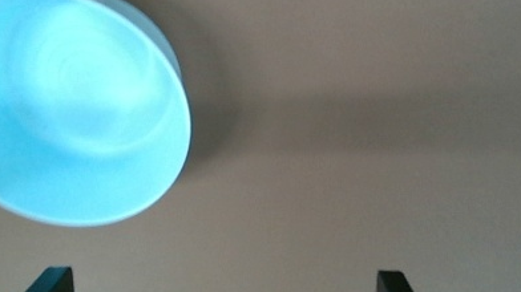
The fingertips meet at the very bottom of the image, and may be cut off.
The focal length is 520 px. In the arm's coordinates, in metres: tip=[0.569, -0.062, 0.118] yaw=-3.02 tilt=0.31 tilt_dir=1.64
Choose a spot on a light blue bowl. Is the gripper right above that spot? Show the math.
Light blue bowl: at (52, 96)
Going straight down, the gripper lands at: (244, 112)
Offset right in the image ≈ -0.102 m
Offset up in the image ≈ 0.009 m
Image right, in the arm's axes = (cos(yaw), sin(yaw)) = (cos(-3.02), sin(-3.02)) = (-0.993, -0.121)
Image up, in the arm's axes = (-sin(yaw), cos(yaw)) = (0.121, -0.993)
Move = offset right × image right + offset up × image up = -0.102 × (-0.993, -0.121) + 0.009 × (0.121, -0.993) = (0.102, 0.003) m
New position = tip + move = (0.569, -0.062) + (0.102, 0.003) = (0.671, -0.059) m
Length of the move = √(0.102² + 0.003²) = 0.102 m
Lined up (within 0.02 m)? 0.102 ≥ 0.02, so no
